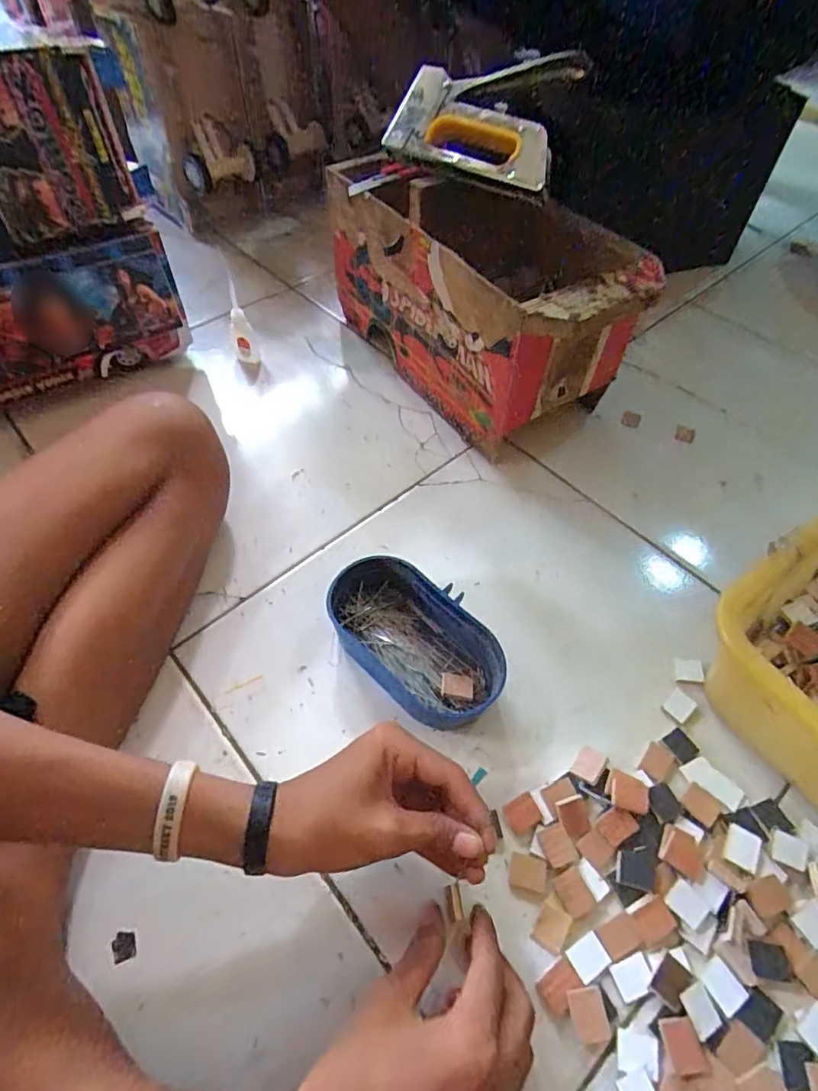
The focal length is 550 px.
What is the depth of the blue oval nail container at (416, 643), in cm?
44.7
